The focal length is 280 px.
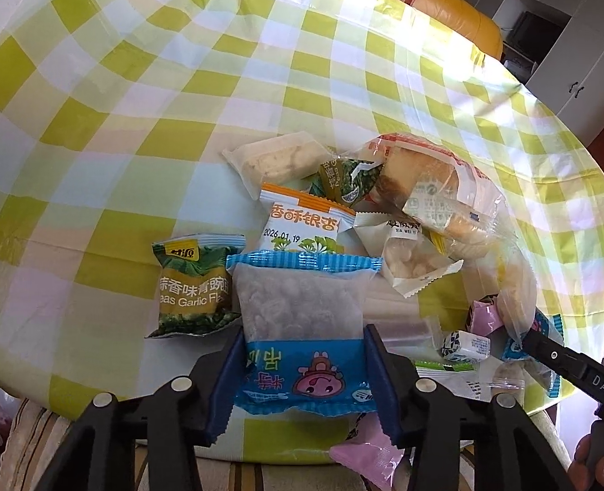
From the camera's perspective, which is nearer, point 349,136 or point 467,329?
point 467,329

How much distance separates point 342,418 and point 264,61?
0.398 meters

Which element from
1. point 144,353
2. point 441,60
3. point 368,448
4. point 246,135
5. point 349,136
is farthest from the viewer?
point 441,60

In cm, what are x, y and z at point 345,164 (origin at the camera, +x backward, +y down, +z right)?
(-17.6, -5.3, 2.8)

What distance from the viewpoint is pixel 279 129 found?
0.804 ft

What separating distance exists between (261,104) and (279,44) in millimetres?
177

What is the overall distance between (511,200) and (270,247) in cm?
39.1

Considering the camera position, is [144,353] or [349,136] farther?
[349,136]

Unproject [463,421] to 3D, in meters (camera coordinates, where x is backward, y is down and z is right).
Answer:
(-0.058, 0.050, 0.047)

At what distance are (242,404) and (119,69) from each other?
0.335 metres

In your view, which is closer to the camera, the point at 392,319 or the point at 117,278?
the point at 117,278

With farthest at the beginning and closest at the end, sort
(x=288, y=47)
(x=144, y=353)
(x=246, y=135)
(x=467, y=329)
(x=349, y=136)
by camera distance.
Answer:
1. (x=288, y=47)
2. (x=349, y=136)
3. (x=246, y=135)
4. (x=467, y=329)
5. (x=144, y=353)

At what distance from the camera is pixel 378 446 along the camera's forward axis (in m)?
0.096

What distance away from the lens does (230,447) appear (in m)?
0.107

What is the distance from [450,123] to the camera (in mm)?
380

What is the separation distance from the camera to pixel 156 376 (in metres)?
0.115

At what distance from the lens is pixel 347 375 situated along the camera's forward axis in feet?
0.335

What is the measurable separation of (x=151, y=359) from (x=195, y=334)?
32 millimetres

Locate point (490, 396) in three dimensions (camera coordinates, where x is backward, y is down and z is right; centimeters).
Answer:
(-14.3, 10.6, 13.6)

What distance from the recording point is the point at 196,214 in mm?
172

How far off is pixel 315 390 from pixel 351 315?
1.41 inches

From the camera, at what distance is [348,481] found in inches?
3.96

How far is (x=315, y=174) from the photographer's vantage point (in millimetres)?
197
